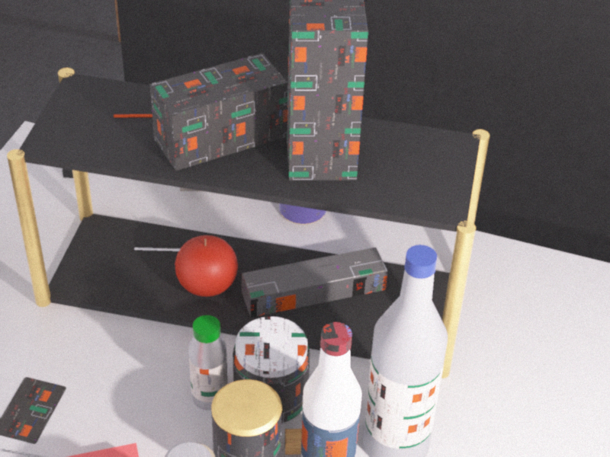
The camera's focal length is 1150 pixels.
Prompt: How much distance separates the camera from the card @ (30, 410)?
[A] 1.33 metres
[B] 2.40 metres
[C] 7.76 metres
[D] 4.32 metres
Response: A

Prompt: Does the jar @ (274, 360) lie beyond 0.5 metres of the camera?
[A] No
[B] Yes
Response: B

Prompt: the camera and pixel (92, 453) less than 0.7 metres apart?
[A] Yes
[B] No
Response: B

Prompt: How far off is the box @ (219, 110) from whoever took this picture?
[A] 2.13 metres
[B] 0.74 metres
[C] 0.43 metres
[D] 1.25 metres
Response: D

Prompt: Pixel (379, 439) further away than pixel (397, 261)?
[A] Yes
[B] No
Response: B

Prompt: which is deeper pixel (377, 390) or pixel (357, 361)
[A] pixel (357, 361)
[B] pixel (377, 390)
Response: A

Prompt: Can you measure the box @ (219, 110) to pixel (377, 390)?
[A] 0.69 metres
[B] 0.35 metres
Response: B

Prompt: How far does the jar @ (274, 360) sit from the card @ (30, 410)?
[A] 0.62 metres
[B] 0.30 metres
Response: B

